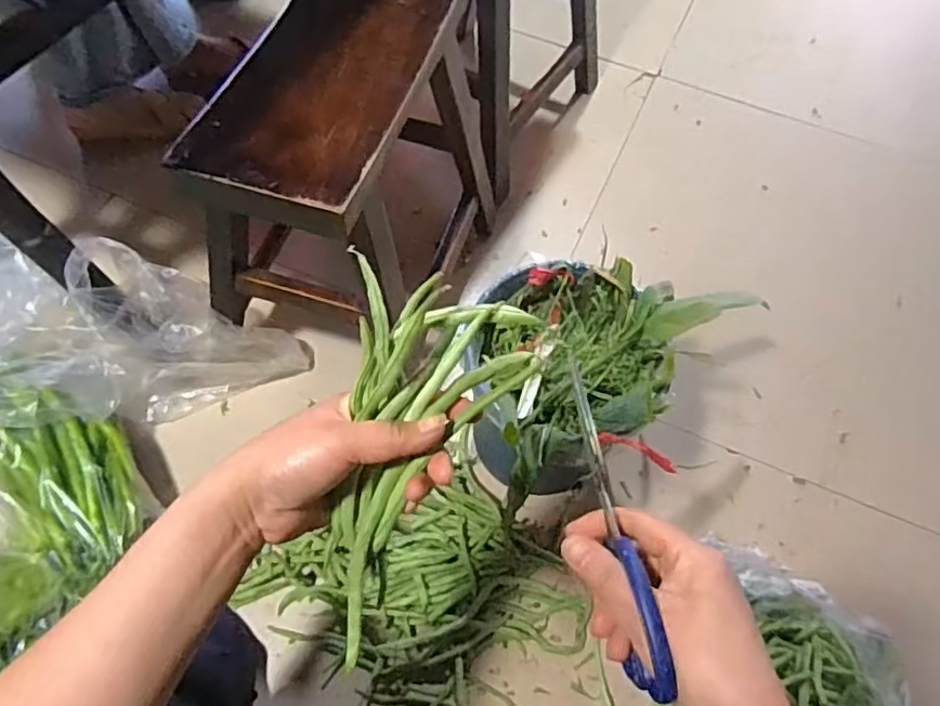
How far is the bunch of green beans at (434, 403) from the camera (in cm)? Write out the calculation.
Edges: (371, 270), (347, 667)
True size ~ 22.8 cm
Apparent size = sqrt((371 - 347)**2 + (667 - 270)**2) = 398 px
Focal length ~ 640 px
Depth = focal length * true size / apparent size = 640 * 22.8 / 398 = 36.7 cm
